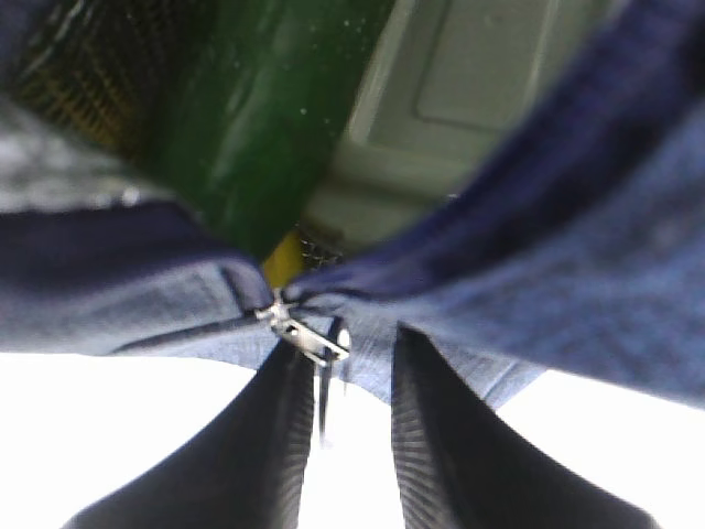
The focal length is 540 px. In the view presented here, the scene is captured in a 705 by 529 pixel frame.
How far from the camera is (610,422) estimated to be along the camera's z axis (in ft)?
0.61

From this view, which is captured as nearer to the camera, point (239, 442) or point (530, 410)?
point (239, 442)

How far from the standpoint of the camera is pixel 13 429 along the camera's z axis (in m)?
0.20

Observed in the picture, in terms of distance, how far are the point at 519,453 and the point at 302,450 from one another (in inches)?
1.78

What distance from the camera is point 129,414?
0.660 feet

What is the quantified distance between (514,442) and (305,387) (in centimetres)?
4.0

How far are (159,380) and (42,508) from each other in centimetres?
5.8

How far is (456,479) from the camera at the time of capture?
2.53 inches

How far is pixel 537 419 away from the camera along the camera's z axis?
0.19m

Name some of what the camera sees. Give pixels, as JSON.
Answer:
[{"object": "lunch box", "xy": [463, 99]}, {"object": "cucumber", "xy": [259, 122]}, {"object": "yellow lemon", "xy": [283, 261]}]

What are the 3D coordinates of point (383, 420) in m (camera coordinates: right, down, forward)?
(0.010, 0.063, 0.193)

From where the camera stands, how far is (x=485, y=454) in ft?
0.23

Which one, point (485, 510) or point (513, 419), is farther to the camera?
point (513, 419)

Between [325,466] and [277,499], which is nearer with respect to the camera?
[277,499]

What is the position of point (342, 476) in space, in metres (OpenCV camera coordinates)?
(-0.004, 0.081, 0.190)

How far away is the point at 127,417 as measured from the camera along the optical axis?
20.1cm

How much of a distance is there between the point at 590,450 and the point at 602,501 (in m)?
0.14

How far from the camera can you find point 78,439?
0.20 m
